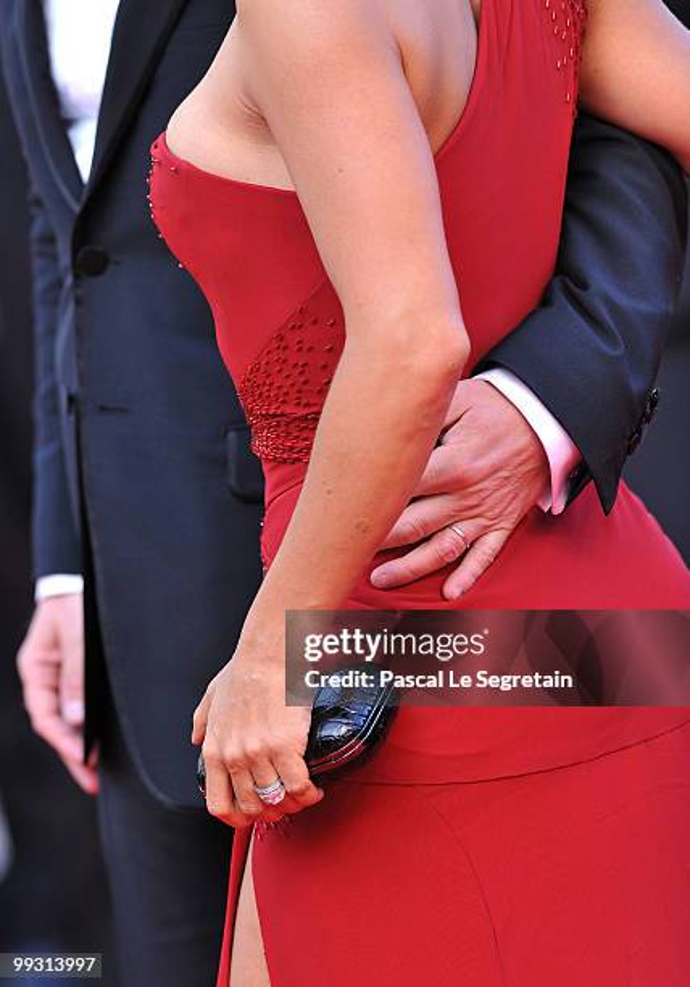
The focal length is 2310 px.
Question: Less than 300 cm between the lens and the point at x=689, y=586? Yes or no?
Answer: yes

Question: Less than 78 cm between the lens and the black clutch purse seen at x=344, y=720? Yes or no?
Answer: no

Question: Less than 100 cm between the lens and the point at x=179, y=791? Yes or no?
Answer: no

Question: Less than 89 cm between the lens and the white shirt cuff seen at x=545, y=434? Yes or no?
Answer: no

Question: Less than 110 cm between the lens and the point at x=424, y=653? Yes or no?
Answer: no

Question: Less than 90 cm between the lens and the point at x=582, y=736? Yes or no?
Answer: no

